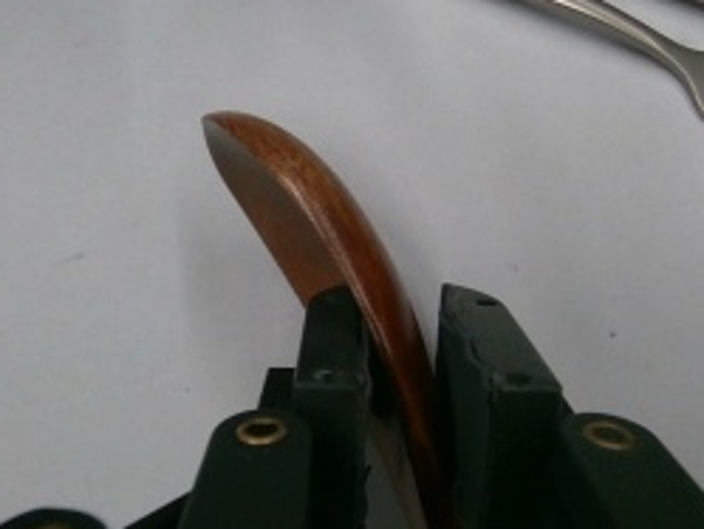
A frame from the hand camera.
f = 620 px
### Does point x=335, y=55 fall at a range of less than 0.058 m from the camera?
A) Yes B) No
B

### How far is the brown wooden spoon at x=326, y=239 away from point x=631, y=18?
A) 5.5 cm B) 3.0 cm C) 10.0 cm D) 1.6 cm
C

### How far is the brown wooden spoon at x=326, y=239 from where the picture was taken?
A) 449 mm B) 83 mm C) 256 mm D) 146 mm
B

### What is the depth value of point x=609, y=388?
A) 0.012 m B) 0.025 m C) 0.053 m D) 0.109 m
D

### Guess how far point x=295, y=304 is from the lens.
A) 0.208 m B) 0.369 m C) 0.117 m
C

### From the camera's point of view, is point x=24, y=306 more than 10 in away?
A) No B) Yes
A

